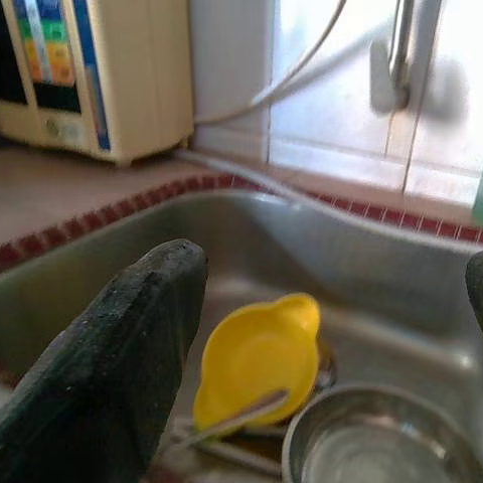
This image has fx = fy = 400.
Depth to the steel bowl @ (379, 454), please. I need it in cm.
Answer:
33.8 centimetres
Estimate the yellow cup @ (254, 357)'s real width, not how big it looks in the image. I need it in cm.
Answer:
10.7 centimetres
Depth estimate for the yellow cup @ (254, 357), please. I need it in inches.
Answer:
14.9 inches
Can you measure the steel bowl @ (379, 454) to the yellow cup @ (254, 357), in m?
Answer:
0.137 metres
